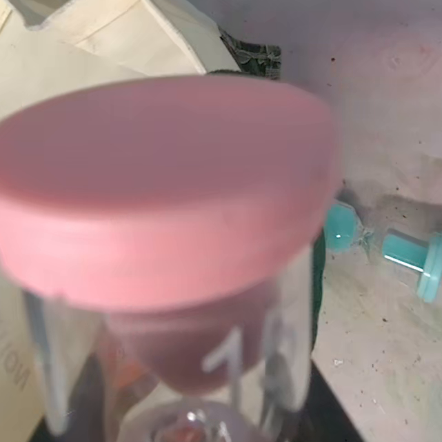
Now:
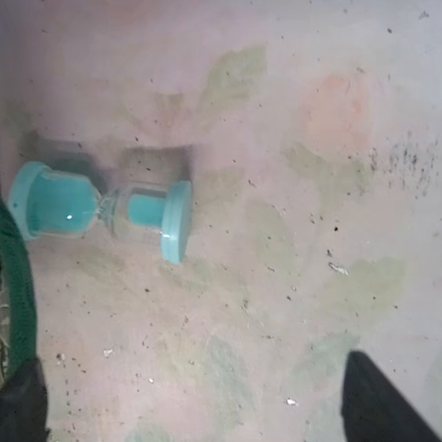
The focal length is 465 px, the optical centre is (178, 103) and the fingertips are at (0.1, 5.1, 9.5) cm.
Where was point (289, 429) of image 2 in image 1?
out of view
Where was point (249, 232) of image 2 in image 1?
out of view
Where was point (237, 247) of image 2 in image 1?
out of view
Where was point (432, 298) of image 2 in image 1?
out of view
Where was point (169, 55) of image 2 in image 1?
[440, 125]
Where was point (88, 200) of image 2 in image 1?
[351, 227]
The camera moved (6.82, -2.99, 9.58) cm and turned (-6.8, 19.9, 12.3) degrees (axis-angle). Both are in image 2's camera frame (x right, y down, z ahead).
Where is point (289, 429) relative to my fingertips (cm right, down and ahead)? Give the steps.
Match in image 1: out of view, so can't triangulate
Estimated depth ≈ 27.7 cm
Right of the camera ≈ 6.6 cm
Down from the camera ≈ 18.2 cm
From the fingertips = (right, down, depth) − fingertips = (6.6, 18.2, 27.7) − (0.1, 5.1, 9.5) = (6.5, 13.1, 18.2) cm
Would closing now pinch that exact spot? no
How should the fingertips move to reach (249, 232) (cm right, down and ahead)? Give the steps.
Match in image 1: out of view, so can't triangulate
Estimated depth ≈ 28.7 cm
Right of the camera ≈ 4.4 cm
Down from the camera ≈ 7.4 cm
From the fingertips = (right, down, depth) − fingertips = (4.4, 7.4, 28.7) − (0.1, 5.1, 9.5) = (4.3, 2.3, 19.2) cm
Would closing now pinch that exact spot? no
